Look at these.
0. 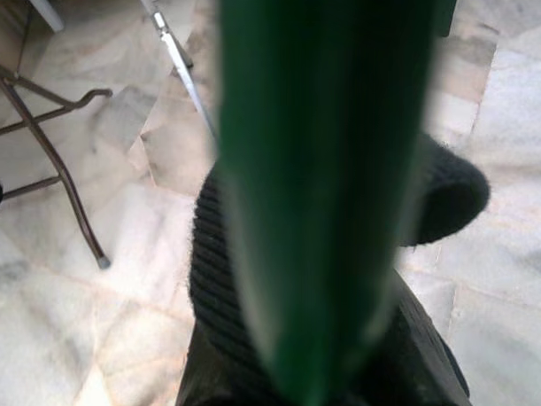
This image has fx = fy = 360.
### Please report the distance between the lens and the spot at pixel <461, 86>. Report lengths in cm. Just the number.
92.6

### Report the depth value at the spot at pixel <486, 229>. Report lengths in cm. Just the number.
73.5

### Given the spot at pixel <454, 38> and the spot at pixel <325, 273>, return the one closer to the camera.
spot at pixel <325, 273>

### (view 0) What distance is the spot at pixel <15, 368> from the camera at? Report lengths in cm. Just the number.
75.8

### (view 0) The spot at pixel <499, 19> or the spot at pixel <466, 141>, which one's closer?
spot at pixel <466, 141>

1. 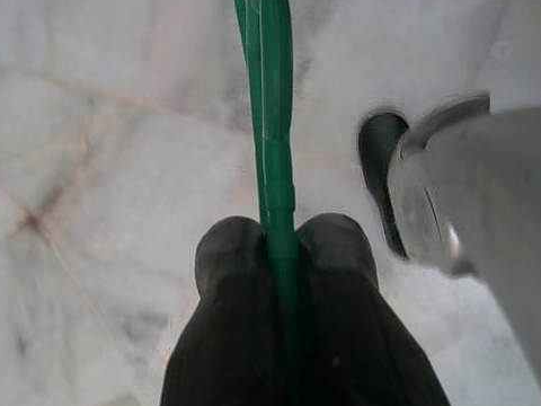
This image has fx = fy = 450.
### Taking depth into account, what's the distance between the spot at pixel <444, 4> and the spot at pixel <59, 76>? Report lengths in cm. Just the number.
50.7

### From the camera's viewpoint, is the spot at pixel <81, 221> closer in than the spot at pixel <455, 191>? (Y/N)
N

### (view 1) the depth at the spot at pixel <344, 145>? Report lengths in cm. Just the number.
59.0

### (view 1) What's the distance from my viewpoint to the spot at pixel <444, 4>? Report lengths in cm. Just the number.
55.1

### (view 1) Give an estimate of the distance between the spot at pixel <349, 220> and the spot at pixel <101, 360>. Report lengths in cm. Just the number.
69.7

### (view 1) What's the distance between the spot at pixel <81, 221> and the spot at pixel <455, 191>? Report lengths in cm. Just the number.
58.0

